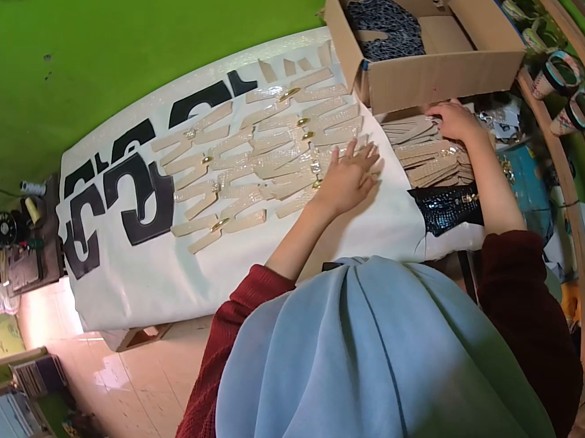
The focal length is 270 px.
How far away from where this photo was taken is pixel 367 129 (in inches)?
20.16

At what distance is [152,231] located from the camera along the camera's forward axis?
594 millimetres

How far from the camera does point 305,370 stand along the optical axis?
17.4cm

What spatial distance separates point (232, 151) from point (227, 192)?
9.1 centimetres

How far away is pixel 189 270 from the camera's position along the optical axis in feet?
1.832

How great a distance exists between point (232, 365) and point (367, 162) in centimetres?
35.7

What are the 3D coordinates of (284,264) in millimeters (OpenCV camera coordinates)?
(-12, 63, 379)

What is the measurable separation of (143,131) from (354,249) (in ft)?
2.001

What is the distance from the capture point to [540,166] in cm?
53.5

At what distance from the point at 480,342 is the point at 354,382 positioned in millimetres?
96

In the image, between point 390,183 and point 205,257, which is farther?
point 205,257

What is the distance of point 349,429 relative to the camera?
123mm

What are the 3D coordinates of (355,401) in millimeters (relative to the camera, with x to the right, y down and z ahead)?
(34, 116, 141)

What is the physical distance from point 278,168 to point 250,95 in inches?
7.38

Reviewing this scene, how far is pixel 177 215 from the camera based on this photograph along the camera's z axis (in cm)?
58.4

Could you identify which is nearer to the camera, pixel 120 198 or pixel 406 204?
pixel 406 204

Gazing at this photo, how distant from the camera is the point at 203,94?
23.70 inches

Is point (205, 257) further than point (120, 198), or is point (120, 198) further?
point (120, 198)

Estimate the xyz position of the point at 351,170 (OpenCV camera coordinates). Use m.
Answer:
(0.089, -0.075, 0.407)

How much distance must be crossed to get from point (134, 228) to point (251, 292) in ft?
1.424

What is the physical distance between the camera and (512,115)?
516 mm
